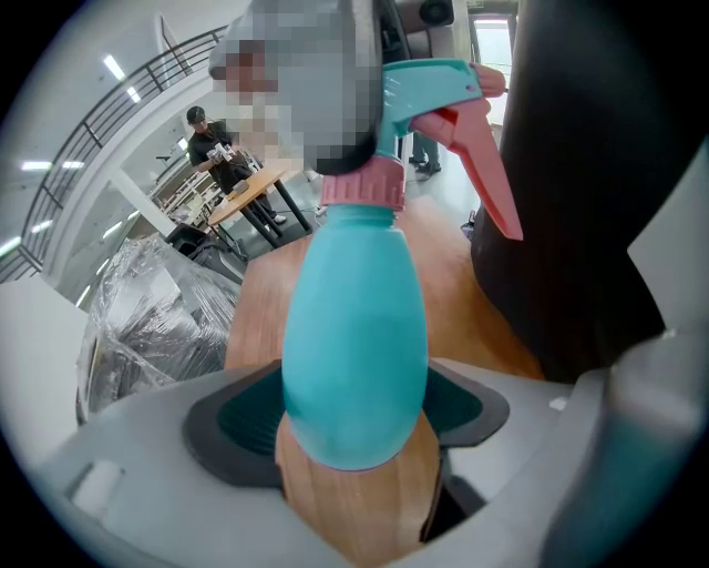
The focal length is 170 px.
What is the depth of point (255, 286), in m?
0.425
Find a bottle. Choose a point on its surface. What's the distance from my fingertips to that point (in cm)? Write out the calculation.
Where the fingertips would meet: pixel (365, 355), depth ≈ 11.0 cm
Bottle: pixel (356, 350), depth ≈ 5.3 cm
Forward = object depth - fingertip depth = 5.3 - 11.0 = -5.7 cm
Right of the fingertips ≈ -0.7 cm
Down from the fingertips ≈ -3.0 cm
Straight-line distance = sqrt(forward^2 + right^2 + down^2) = sqrt((-5.7)^2 + (-0.7)^2 + (-3.0)^2) = 6.5 cm
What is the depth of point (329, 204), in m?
0.061
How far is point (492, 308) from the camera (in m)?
0.223
